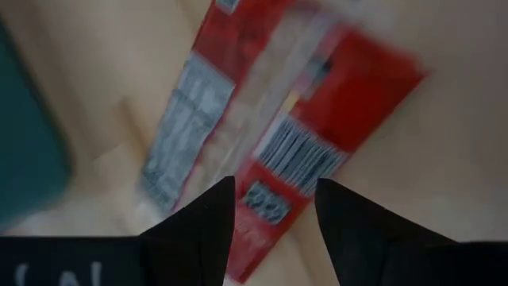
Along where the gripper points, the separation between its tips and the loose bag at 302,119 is 0.8 inches.
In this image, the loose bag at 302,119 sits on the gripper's right.
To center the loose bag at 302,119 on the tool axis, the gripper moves 0.4 inches right and 1.0 inches up.
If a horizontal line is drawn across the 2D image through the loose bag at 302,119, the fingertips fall below it.
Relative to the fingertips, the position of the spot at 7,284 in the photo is lower.
